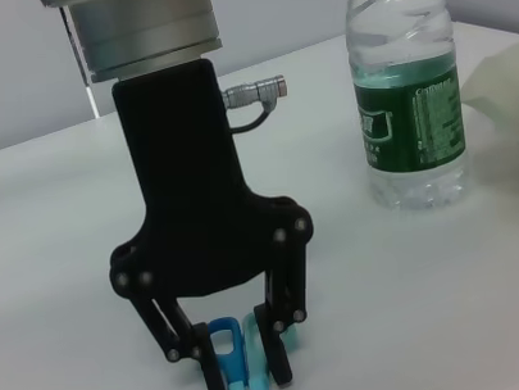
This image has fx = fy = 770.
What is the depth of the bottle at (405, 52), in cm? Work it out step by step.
Physical size ≈ 5.7 cm
Edge pixels: (350, 59), (453, 47)
Size in the image = sqrt((453 - 350)^2 + (59 - 47)^2) = 104 px
Distance from the camera = focal length * physical size / size in the image = 770 * 5.7 / 104 = 42.2 cm
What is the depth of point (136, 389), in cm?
37.8
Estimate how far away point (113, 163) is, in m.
0.681
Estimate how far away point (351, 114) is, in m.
0.648
